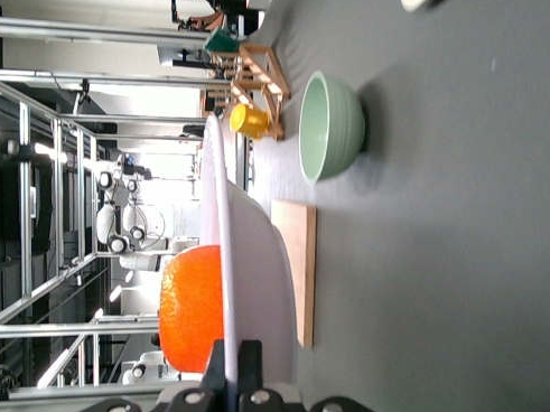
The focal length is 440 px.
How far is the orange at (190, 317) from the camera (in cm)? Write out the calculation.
Physical span ≈ 5.6 cm
Opposite edges: (190, 250), (190, 372)
Span in the image = 372 - 250 = 122 px
Depth = focal length × physical span / span in the image = 440 × 5.6 / 122 = 20.2 cm
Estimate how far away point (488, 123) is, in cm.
29.8
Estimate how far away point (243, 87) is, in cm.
113.4
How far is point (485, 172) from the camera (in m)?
0.302
